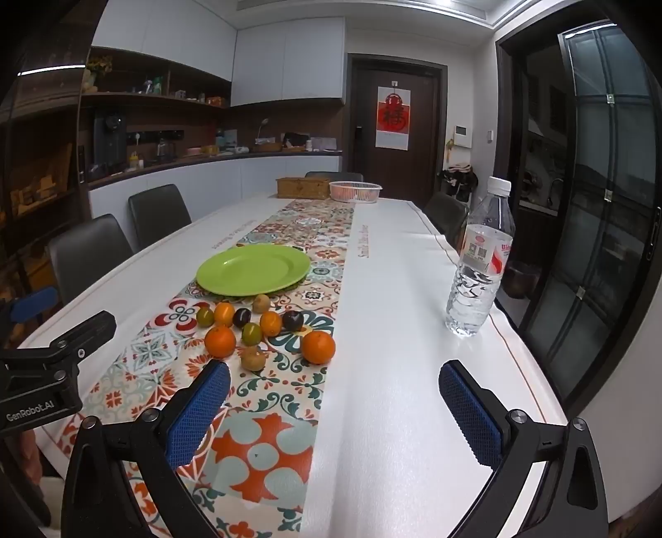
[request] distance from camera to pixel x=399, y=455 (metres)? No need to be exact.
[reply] 0.19
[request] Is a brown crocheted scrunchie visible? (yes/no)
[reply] No
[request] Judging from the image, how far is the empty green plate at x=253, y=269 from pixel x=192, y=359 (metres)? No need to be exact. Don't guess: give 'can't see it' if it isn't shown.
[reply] 0.24
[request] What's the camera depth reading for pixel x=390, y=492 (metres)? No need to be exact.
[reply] 0.15
